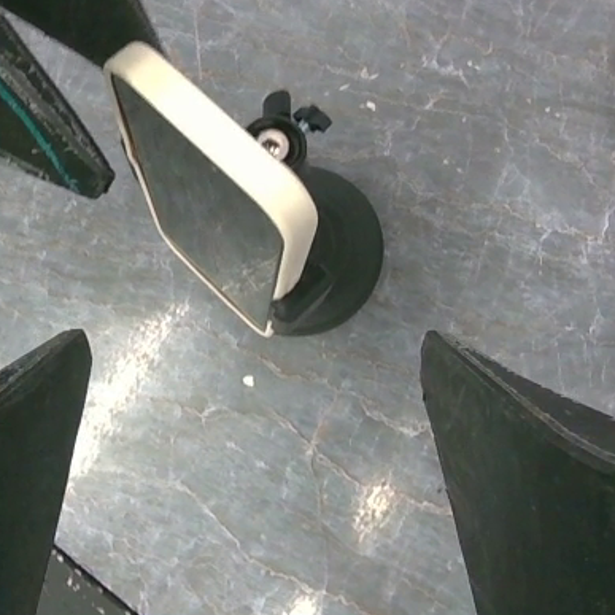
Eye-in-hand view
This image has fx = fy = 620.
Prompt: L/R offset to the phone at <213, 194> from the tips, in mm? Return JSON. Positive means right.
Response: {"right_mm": -11}

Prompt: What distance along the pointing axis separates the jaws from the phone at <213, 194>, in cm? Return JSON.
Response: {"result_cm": 4.5}

